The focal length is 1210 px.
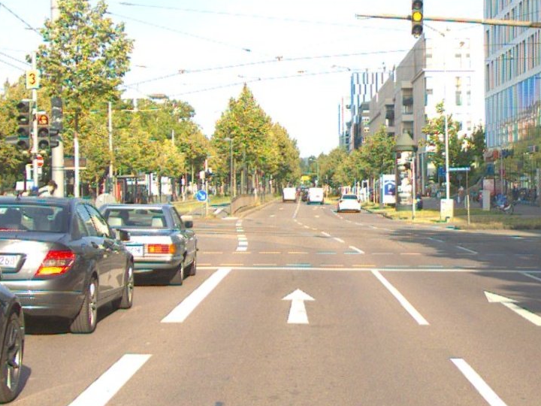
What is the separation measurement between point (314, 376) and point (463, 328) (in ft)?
13.5

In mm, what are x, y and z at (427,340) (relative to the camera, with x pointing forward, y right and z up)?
(12845, 1670, -1401)

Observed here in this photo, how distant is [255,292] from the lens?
1889cm

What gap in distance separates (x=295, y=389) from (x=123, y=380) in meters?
1.52

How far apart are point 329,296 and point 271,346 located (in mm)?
6043

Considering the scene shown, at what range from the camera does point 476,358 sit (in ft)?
37.8

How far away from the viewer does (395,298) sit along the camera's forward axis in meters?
18.0

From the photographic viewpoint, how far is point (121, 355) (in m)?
11.6

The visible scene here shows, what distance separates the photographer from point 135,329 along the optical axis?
45.6 ft

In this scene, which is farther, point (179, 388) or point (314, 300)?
point (314, 300)

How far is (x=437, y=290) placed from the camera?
19357 mm

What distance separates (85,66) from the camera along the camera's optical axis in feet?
101

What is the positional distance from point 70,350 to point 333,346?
103 inches

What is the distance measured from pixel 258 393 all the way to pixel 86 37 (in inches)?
915

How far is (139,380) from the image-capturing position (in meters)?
9.97

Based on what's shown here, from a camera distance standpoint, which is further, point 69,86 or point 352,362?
point 69,86

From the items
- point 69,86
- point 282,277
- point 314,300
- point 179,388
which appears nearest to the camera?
point 179,388

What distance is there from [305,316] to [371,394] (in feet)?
18.8

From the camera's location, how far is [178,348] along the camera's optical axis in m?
12.2

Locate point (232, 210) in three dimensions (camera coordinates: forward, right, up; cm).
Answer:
(7493, -232, -40)

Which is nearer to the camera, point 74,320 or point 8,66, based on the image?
point 74,320

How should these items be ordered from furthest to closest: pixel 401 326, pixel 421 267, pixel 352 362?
1. pixel 421 267
2. pixel 401 326
3. pixel 352 362

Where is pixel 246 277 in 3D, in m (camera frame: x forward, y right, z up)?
(22.23, -0.44, -1.29)
